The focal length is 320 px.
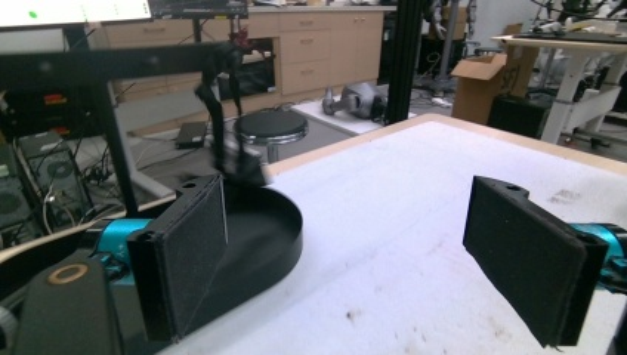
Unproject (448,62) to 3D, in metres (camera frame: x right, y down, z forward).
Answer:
(1.577, -1.341, 3.731)

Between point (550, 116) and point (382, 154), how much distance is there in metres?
1.78

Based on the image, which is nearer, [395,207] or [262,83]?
[395,207]

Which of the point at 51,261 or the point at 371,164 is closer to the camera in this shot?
the point at 51,261

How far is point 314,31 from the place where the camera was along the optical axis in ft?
10.10

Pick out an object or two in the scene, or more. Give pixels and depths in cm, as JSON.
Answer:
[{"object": "tray", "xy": [277, 222], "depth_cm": 37.1}]

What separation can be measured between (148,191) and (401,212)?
1.58 meters

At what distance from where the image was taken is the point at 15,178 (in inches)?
43.41

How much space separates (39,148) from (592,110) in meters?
2.95

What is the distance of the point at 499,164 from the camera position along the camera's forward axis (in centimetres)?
51.0

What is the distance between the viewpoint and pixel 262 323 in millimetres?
255

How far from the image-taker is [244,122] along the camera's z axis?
1407 millimetres

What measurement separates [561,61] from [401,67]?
2573 mm

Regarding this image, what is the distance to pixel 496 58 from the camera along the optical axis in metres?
2.13

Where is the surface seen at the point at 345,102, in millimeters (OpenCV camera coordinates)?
(260, -618, 2651)

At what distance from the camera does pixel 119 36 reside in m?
2.09

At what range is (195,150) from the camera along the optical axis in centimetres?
222.0

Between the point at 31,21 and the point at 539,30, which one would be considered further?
the point at 539,30
